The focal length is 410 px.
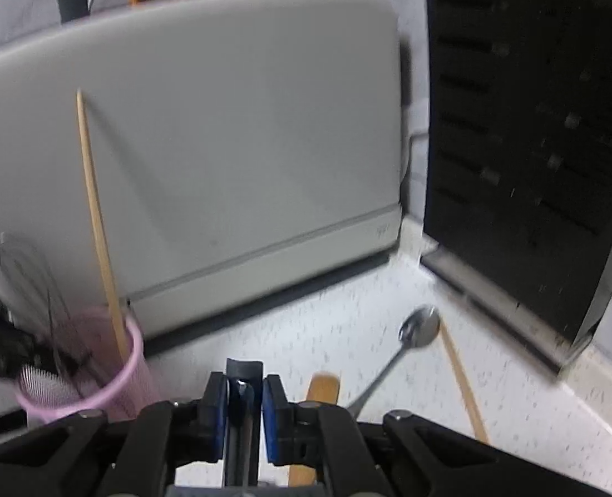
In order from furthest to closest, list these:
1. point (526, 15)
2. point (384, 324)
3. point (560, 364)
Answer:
1. point (384, 324)
2. point (560, 364)
3. point (526, 15)

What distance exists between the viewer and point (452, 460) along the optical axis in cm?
7.1

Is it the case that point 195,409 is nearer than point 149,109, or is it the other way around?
point 195,409

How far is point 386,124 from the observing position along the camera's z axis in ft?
1.079

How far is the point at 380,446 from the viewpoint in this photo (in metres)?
0.079

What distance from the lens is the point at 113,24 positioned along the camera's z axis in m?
0.200

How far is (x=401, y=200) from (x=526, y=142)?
199mm

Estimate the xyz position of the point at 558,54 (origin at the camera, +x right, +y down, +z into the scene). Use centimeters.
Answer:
(12.9, -9.9, 16.4)

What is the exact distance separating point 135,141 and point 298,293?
7.68 inches

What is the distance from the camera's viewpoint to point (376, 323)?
13.15 inches

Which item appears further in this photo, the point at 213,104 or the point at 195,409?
the point at 213,104

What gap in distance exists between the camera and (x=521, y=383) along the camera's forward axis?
0.268m

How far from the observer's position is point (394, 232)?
392mm

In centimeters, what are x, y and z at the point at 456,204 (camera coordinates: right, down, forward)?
(10.4, -3.1, 27.4)

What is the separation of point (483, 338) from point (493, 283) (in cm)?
6.6

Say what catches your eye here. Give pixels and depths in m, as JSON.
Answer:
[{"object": "white speckled counter", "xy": [531, 412], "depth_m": 0.246}]

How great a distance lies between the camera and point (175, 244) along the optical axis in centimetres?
29.0
